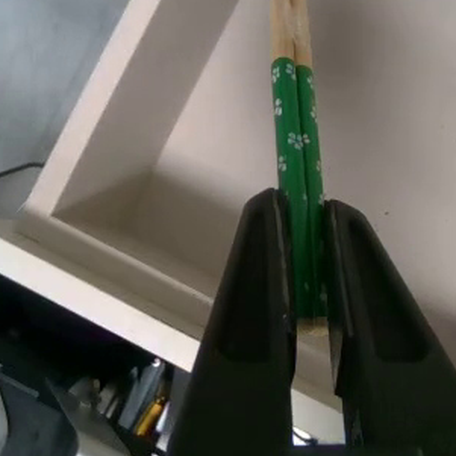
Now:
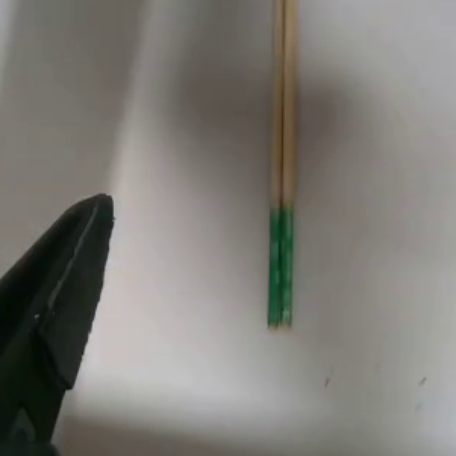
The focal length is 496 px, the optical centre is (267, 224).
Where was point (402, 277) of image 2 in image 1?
[396, 142]
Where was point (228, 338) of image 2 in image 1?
[269, 149]
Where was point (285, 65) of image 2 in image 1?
out of view
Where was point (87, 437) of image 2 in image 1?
[158, 185]
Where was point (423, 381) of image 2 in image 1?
[389, 212]
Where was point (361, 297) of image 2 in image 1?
[365, 147]
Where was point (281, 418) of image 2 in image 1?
hidden
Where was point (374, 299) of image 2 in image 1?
[374, 151]
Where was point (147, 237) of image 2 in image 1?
[236, 67]
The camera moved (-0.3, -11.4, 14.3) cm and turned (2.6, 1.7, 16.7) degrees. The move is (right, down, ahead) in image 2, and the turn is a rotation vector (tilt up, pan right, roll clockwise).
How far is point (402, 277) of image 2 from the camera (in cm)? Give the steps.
In image 1: (396, 142)
Lens distortion: small
Corrected for the turn = (396, 142) rotated by (-2.6, -1.7, -16.7) degrees = (354, 134)
Disparity in y = 134 - 277 = -143 px
Pixels from centre = 134 - 224 = -90 px
Depth = (focal length × move down - pixels from centre × move ahead) / disparity = (496 × (-11.4) - (-90) × 14.3) / (-143) = (-5654.4 - (-1287)) / (-143) = -4367.4 / (-143) = 30.5 cm
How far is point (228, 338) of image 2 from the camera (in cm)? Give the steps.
In image 1: (269, 149)
Lens distortion: small
Corrected for the turn = (269, 149) rotated by (-2.6, -1.7, -16.7) degrees = (236, 176)
Disparity in y = 176 - 338 = -162 px
Pixels from centre = 176 - 224 = -48 px
Depth = (focal length × move down - pixels from centre × move ahead) / disparity = (496 × (-11.4) - (-48) × 14.3) / (-162) = (-5654.4 - (-686.4)) / (-162) = -4968 / (-162) = 30.7 cm
